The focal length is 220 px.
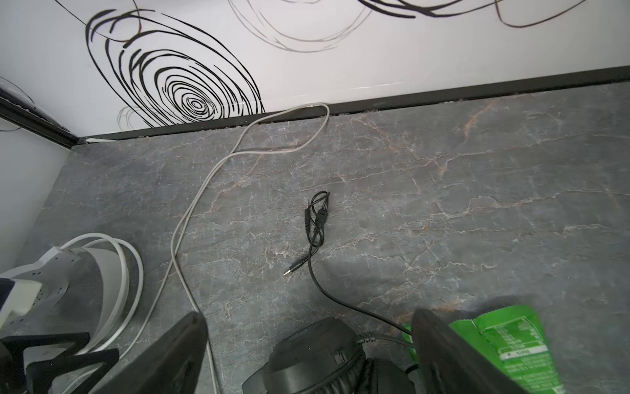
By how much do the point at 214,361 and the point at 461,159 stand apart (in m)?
0.424

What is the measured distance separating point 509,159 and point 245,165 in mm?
391

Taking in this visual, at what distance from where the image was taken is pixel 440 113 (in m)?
0.333

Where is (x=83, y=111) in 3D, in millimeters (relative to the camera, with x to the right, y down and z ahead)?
(-537, -189, 524)

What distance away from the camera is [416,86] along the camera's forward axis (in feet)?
1.192

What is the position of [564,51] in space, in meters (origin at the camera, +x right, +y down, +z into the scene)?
(0.343, -0.181, 0.293)

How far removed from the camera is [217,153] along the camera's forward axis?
425mm

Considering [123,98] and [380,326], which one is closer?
[380,326]

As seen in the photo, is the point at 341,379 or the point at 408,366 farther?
the point at 408,366

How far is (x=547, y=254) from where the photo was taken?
24.4 cm

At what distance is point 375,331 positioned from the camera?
261 mm

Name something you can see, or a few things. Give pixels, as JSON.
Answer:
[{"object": "white cable", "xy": [191, 211]}]

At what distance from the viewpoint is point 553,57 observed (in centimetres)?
30.1

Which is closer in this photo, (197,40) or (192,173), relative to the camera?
(197,40)

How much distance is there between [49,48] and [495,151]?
0.734 metres

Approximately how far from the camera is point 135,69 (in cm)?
40.7

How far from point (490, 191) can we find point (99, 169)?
745 millimetres

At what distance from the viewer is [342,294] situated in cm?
28.4
